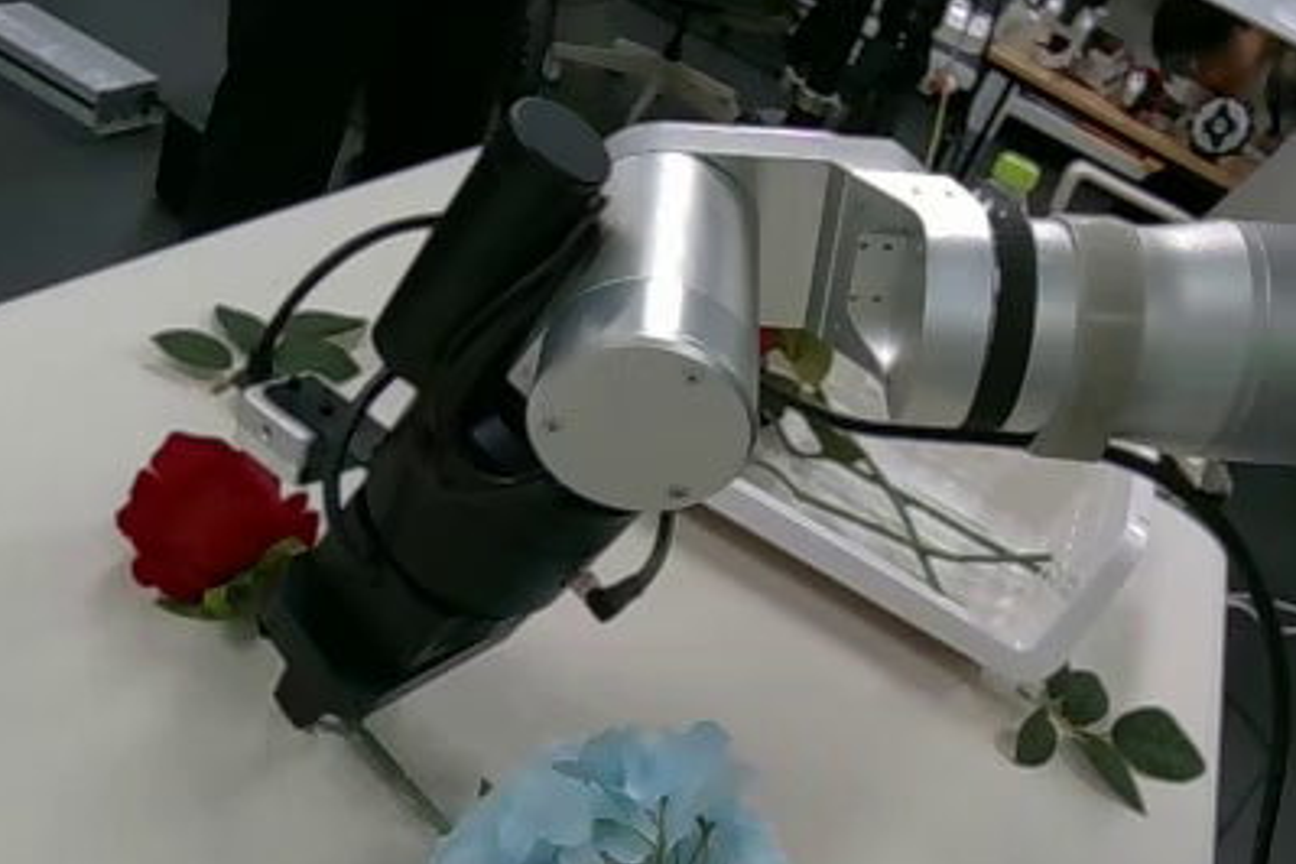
What gripper opening do I need for the red rose at column 196, row 518?
A) 94 mm
B) 64 mm
Answer: B
What's the camera depth reading for the red rose at column 196, row 518?
A) 555 mm
B) 1006 mm
Answer: A
